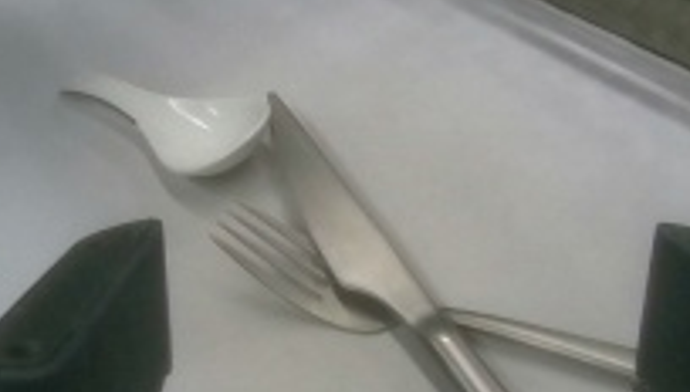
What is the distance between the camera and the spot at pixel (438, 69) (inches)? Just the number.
11.8
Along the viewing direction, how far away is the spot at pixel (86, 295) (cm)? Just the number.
7.9
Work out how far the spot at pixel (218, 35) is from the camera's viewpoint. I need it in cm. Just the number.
34.9
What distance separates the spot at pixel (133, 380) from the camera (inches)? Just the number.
3.4
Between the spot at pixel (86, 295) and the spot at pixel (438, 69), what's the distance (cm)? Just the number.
23.8
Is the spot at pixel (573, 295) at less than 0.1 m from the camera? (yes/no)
no
